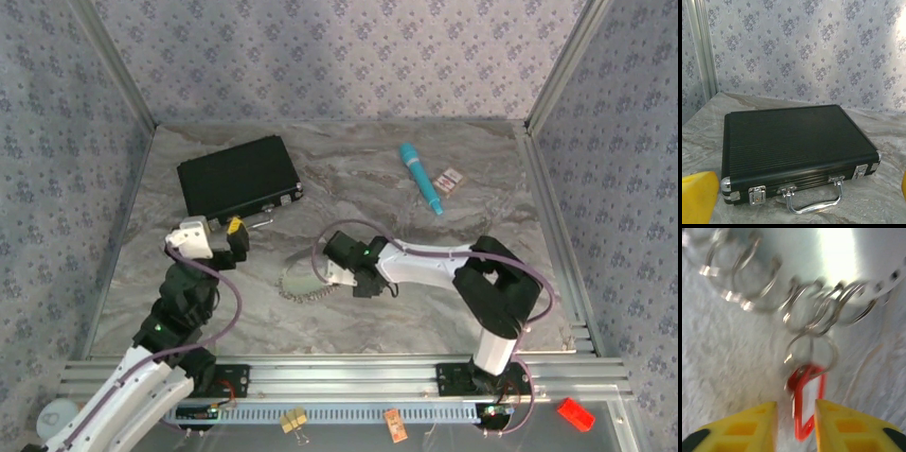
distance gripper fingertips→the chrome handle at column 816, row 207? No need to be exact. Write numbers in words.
Twenty-five centimetres
